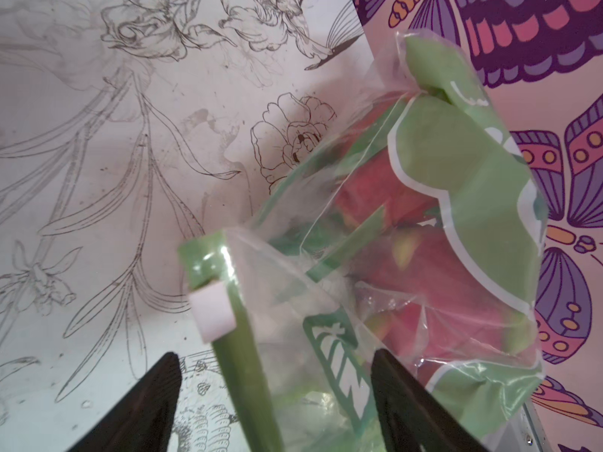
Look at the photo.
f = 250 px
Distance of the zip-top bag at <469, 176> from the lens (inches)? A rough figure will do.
Roughly 6 in.

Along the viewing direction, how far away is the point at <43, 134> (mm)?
Estimated at 129 mm.

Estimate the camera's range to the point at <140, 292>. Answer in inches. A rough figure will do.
Roughly 6 in.

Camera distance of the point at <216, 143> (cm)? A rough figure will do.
It's roughly 18 cm from the lens.

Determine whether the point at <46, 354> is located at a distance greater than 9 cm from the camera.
Yes.

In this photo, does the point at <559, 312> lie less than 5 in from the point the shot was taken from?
No.

